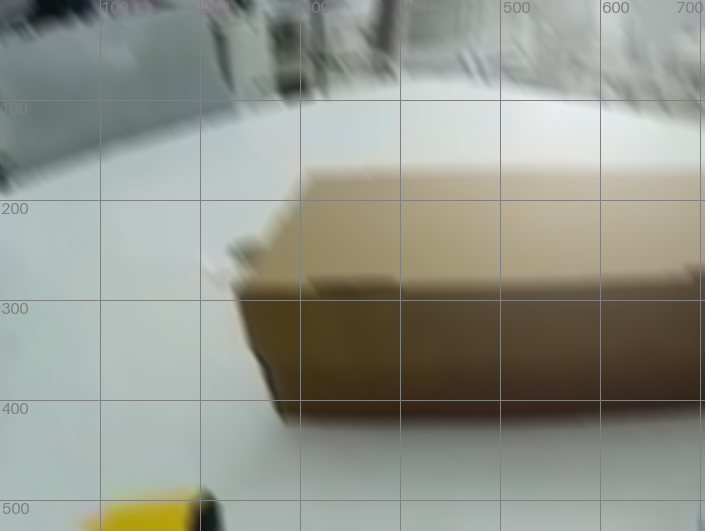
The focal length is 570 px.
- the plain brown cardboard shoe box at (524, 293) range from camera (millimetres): 248
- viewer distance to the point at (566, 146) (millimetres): 693
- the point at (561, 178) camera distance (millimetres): 353
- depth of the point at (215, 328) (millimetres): 410
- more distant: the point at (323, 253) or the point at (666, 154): point at (666, 154)
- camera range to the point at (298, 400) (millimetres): 308
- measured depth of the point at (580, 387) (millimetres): 273
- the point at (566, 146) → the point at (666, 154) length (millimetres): 136
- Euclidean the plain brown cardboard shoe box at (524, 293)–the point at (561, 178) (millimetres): 140
